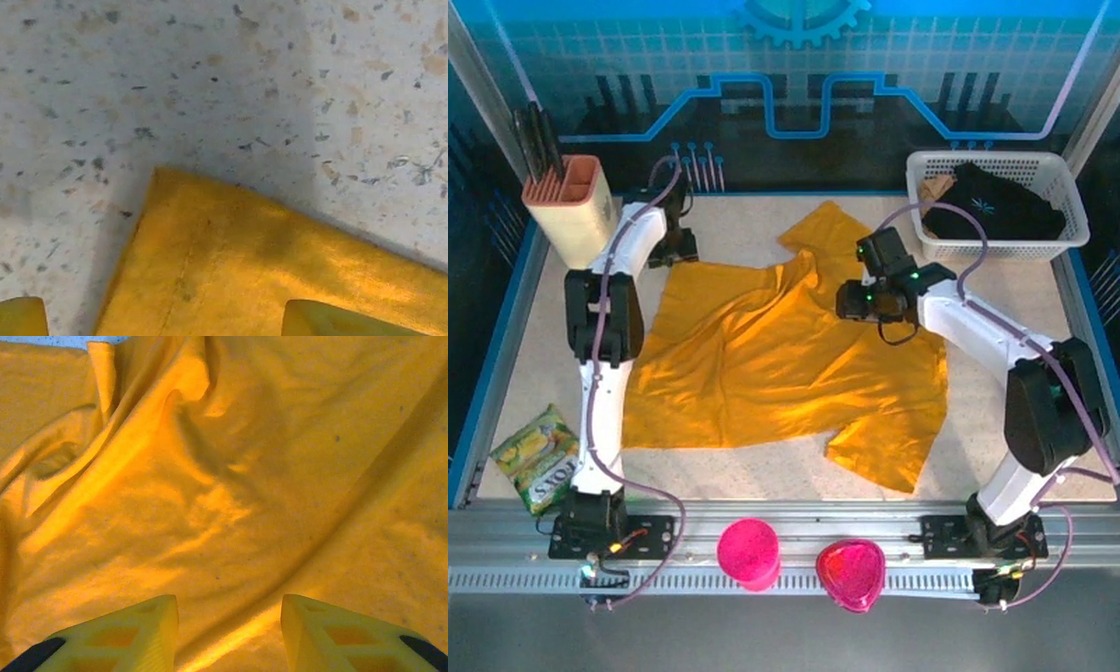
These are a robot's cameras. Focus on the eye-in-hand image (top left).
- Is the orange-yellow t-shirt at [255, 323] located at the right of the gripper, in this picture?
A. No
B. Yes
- B.
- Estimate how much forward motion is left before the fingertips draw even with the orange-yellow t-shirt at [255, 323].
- 0.6 in
